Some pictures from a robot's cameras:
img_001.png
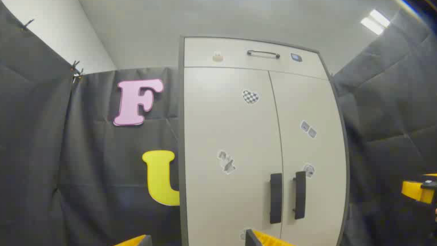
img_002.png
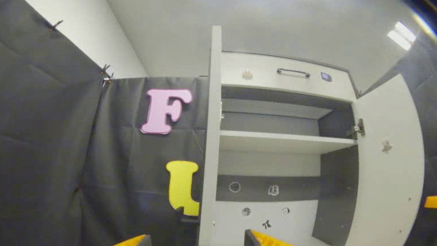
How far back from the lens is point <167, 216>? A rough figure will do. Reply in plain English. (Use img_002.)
Relative to the camera, point <167, 216> sits at a depth of 81 centimetres.
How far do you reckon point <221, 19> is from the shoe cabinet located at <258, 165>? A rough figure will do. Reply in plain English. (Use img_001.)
From point <221, 19> to the shoe cabinet located at <258, 165> it is 219 centimetres.
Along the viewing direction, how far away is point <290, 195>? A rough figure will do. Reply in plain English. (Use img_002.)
The distance between the lens and point <290, 195> is 73 centimetres.
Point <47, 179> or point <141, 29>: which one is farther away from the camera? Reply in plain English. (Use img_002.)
As for point <47, 179> and point <141, 29>, the farther away is point <141, 29>.
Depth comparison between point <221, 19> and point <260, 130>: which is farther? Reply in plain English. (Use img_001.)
For point <221, 19> versus point <260, 130>, the deeper object is point <221, 19>.
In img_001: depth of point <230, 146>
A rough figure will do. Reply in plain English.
Measured from the camera, point <230, 146> is 48 centimetres away.
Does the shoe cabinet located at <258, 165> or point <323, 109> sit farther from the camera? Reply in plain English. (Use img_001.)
Of the shoe cabinet located at <258, 165> and point <323, 109>, the more distant from the viewpoint is point <323, 109>.
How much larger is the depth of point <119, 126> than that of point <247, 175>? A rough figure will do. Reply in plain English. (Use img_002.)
The extra depth of point <119, 126> over point <247, 175> is 24 centimetres.
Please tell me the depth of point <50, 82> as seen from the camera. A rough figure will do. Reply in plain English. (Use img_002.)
The camera sees point <50, 82> at a depth of 64 centimetres.
